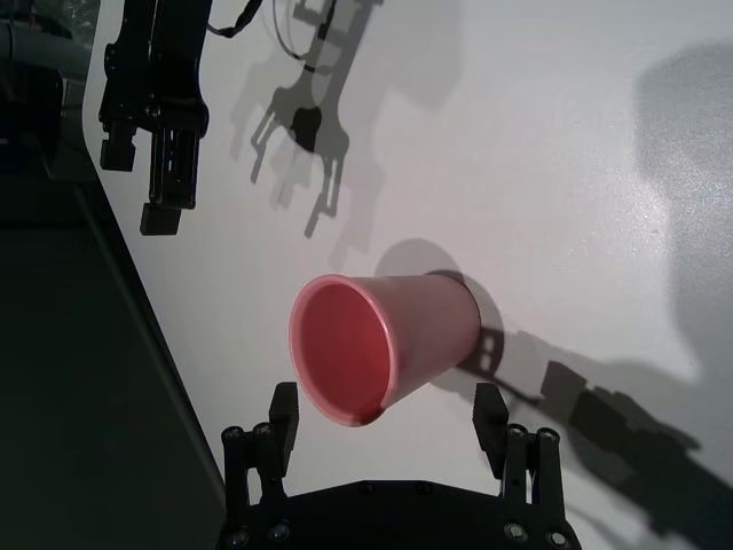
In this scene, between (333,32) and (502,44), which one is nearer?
(502,44)

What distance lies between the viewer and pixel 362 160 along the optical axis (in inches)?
11.42

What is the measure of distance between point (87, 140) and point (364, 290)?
2.230 feet

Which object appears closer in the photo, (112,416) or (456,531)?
(456,531)

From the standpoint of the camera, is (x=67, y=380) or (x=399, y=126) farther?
(x=67, y=380)

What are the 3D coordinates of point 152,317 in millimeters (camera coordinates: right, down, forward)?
(-479, 99, 1020)

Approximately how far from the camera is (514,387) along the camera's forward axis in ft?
0.755

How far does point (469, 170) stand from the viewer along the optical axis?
9.35 inches

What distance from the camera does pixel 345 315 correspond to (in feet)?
0.771

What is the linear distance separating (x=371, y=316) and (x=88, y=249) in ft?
4.226

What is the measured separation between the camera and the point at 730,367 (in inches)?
6.62

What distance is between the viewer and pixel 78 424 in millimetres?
894

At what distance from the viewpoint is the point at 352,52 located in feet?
0.942

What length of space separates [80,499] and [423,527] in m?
0.935

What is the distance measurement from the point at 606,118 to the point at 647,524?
0.577ft

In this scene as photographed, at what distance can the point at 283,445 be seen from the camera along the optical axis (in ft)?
0.496

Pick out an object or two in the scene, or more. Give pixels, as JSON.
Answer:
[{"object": "cup", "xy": [384, 344]}]

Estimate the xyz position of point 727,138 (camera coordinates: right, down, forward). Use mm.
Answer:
(134, -50, 163)
